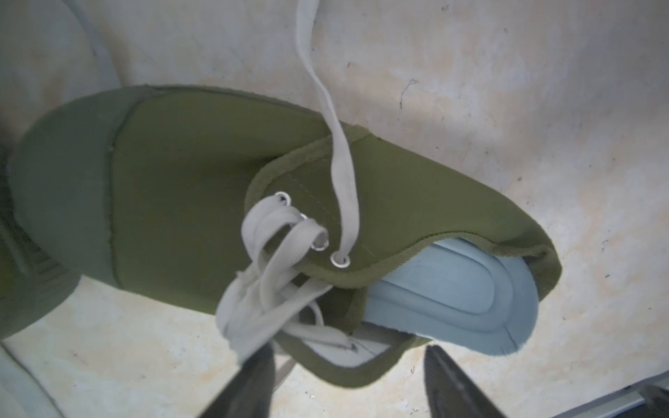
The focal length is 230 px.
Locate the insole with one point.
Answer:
[452, 300]

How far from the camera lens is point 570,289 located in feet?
0.686

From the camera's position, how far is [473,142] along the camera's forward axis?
15.4 centimetres

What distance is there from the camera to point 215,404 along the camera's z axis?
63 millimetres

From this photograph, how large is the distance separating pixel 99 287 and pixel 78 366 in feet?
0.194

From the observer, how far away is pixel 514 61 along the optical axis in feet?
0.469

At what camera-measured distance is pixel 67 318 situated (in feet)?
0.468

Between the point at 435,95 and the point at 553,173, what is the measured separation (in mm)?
109

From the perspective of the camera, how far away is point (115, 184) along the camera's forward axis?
0.096 m

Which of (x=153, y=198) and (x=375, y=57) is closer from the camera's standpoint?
(x=153, y=198)

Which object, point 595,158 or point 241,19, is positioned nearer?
point 241,19

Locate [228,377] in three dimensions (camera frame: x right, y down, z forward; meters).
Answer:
(-0.085, 0.110, 0.175)

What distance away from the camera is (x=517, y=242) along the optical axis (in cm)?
11.8

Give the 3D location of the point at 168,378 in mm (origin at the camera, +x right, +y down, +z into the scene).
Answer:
(-124, 105, 167)

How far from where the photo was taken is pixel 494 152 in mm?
158

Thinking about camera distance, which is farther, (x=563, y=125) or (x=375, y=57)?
(x=563, y=125)

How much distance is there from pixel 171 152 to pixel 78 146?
35mm

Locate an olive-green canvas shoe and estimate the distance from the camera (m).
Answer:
(181, 199), 0.105 m

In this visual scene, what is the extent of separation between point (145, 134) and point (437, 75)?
0.150 meters
